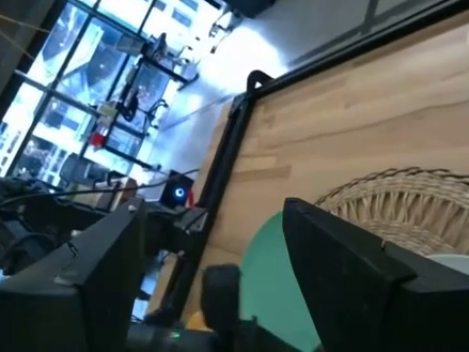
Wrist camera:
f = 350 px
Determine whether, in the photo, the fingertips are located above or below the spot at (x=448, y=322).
In the photo, the fingertips are above the spot at (x=448, y=322).
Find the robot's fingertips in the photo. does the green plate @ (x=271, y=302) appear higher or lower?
The green plate @ (x=271, y=302) is lower in the photo.
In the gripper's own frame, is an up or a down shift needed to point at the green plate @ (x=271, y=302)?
Shift down.
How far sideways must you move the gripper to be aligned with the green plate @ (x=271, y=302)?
Should be 0.104 meters right.
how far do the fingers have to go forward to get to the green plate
Roughly 0.280 meters ahead of the tips.
